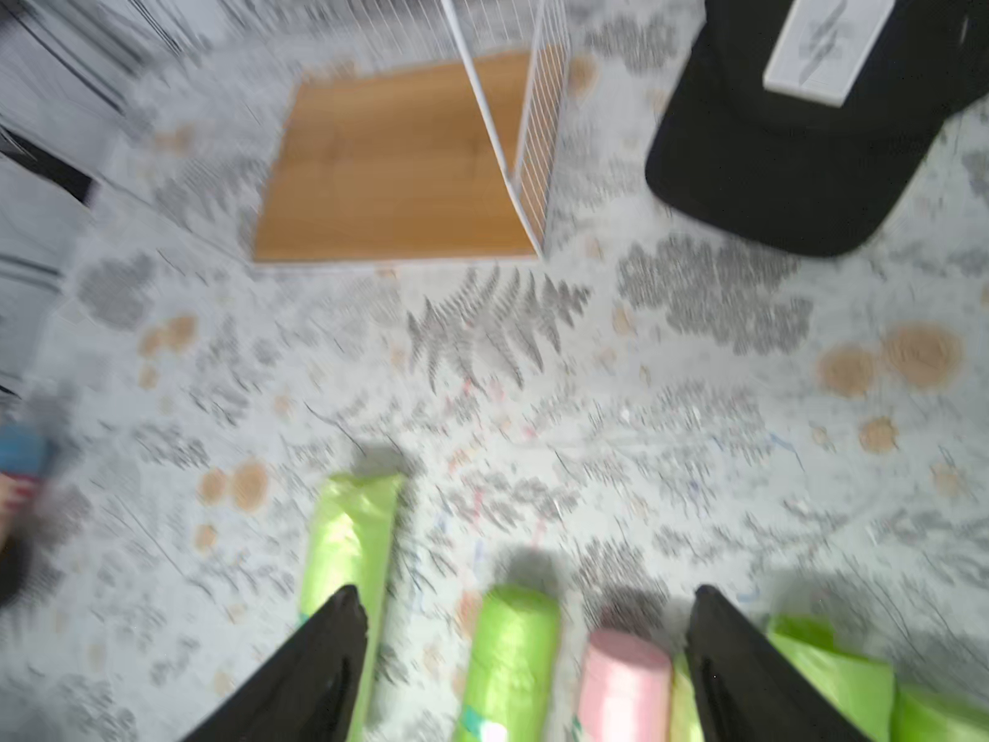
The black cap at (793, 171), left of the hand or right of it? Right
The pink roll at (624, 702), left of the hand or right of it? Right
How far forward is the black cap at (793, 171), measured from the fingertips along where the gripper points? Around 0.242m
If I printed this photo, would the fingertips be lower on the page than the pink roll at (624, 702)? No
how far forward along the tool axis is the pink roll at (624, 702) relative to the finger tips Around 0.060m
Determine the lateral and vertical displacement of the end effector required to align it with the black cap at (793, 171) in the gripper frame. 0.176m right, 0.075m up
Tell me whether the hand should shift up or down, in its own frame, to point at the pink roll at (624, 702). Down
